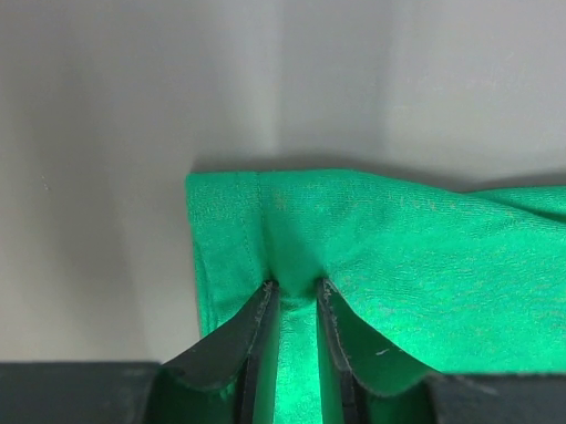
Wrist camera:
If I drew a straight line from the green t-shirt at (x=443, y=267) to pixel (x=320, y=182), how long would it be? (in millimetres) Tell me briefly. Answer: They're about 58 millimeters apart.
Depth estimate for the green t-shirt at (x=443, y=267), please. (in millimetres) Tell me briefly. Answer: I'd estimate 150 millimeters.
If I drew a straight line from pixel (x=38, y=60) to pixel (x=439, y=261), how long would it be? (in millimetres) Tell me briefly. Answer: 133 millimeters or so.
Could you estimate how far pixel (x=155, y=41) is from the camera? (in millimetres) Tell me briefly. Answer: 109 millimeters, roughly.
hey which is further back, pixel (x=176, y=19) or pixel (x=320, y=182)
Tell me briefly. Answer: Pixel (x=320, y=182).
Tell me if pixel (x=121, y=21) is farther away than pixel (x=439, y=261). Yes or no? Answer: No
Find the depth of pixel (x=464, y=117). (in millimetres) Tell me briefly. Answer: I'd estimate 125 millimeters.
